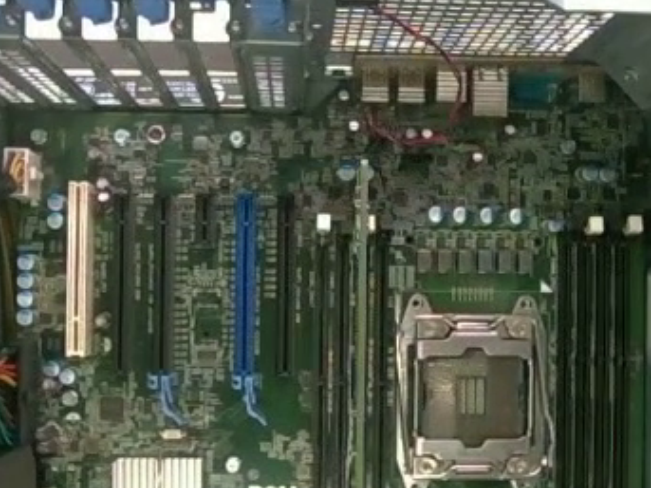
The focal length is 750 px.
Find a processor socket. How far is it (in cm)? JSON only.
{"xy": [469, 371], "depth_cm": 38.0}
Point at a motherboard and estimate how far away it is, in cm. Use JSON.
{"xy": [352, 319], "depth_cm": 37.9}
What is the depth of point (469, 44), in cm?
33.1
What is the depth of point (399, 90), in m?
0.367
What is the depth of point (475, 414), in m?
0.380
